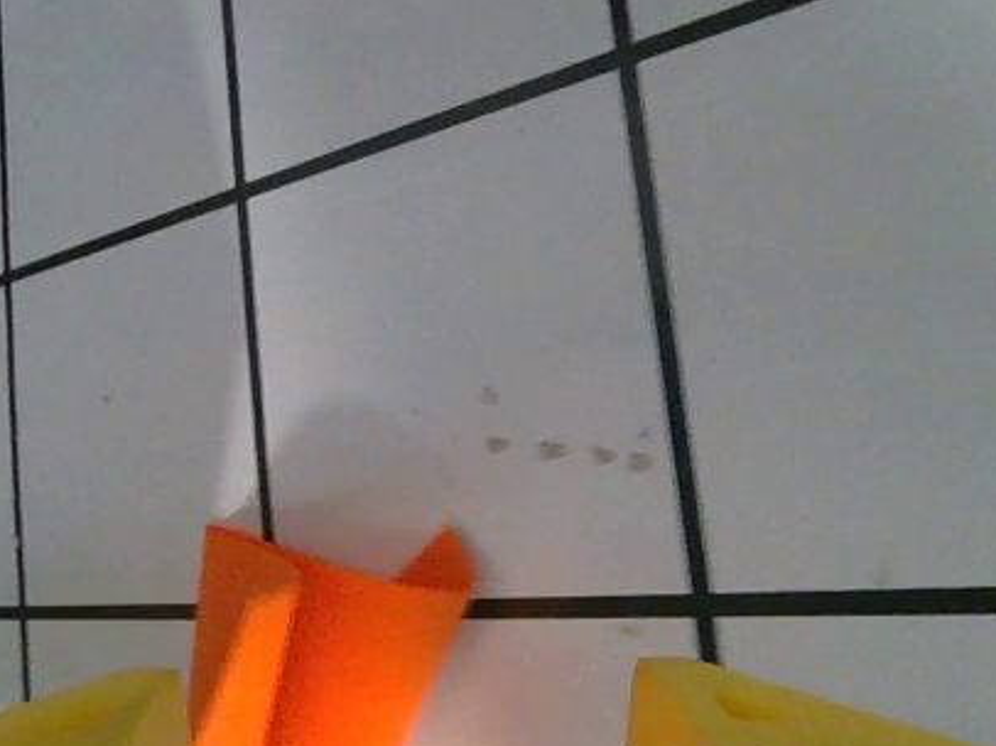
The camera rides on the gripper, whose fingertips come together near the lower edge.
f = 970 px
the orange sheet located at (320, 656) left or right of hand - left
TCP to the orange sheet along tool axis - 8.5 cm
